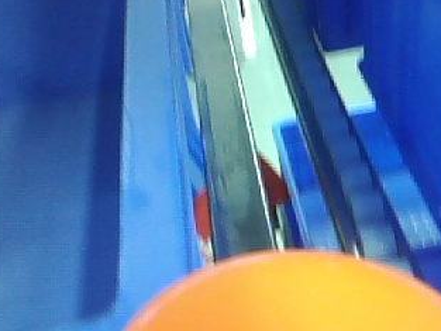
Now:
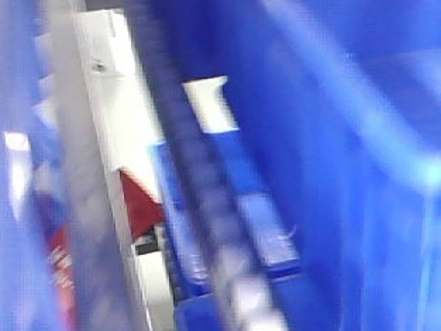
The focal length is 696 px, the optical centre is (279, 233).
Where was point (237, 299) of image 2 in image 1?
hidden
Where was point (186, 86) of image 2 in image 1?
[326, 58]
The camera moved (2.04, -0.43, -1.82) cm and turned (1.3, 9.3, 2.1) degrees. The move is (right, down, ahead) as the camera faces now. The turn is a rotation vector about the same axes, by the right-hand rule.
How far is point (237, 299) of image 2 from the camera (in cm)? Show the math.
Match in image 1: hidden, so can't triangulate
Depth ≈ 43.2 cm
